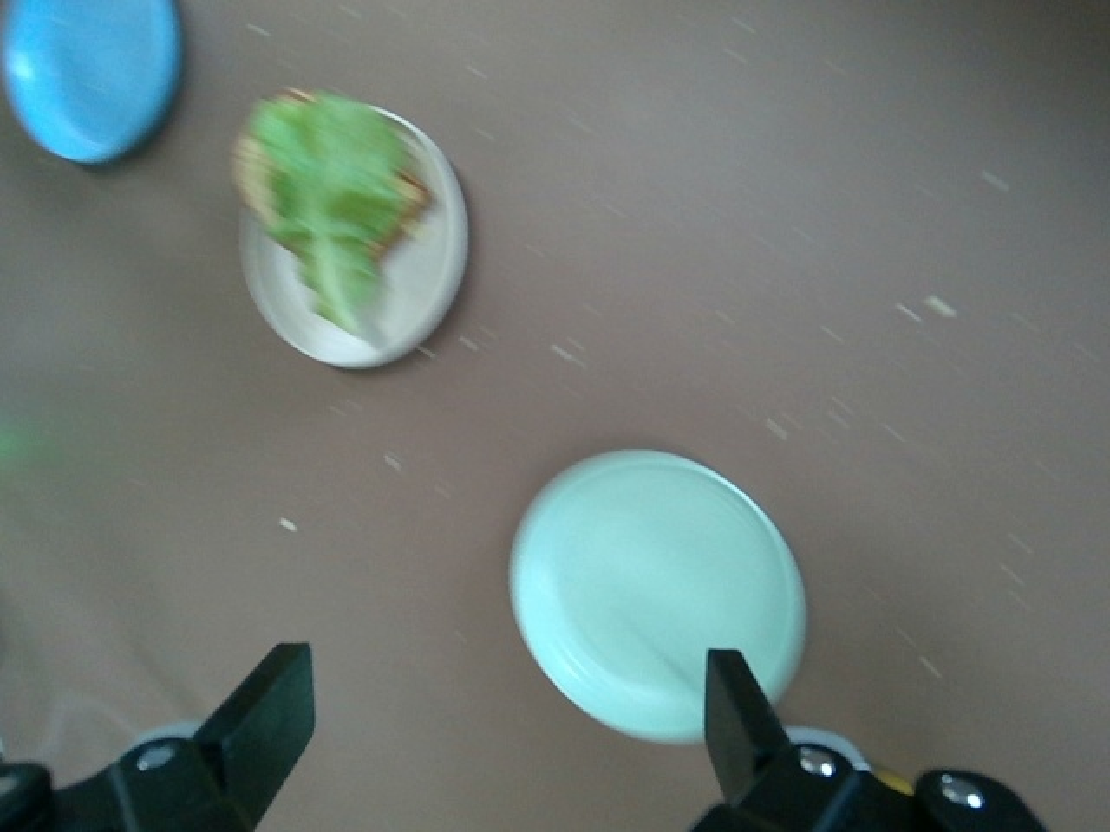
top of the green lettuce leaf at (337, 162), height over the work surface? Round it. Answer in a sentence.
Its top is 5 centimeters up.
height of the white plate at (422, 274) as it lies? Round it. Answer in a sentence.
It stands 2 centimeters high.
